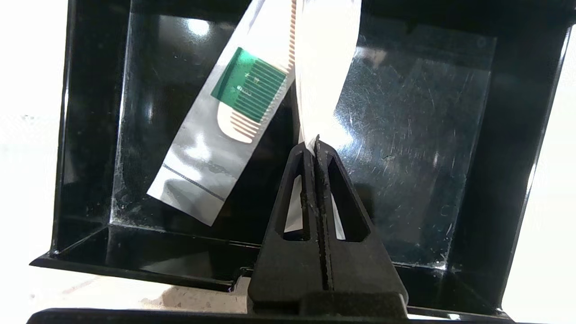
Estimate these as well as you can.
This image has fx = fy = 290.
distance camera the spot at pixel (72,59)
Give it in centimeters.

11.6 centimeters

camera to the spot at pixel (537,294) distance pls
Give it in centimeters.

18.0 centimeters

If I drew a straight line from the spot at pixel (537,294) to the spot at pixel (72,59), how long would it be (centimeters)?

27.7 centimeters

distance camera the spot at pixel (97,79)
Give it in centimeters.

13.2 centimeters

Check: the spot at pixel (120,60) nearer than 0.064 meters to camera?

No

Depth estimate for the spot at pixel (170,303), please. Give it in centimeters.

12.5 centimeters

